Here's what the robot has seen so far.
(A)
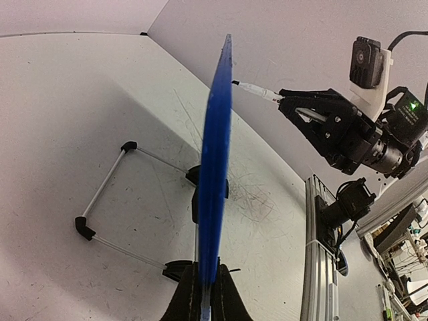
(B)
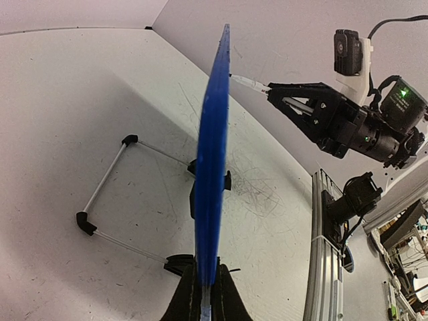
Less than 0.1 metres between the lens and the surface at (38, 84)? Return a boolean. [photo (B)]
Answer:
false
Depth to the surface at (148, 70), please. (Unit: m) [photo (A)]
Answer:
It's 0.515 metres away.
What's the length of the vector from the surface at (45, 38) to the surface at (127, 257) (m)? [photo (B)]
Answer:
0.427 metres or so.
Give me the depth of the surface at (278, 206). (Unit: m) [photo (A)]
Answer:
The surface at (278, 206) sits about 0.469 metres away.
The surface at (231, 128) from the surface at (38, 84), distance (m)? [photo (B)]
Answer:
~0.406 metres
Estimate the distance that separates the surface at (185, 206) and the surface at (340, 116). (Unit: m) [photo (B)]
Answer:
Straight line: 0.221 metres.
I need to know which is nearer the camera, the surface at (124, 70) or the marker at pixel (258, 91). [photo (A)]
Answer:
The marker at pixel (258, 91) is in front.
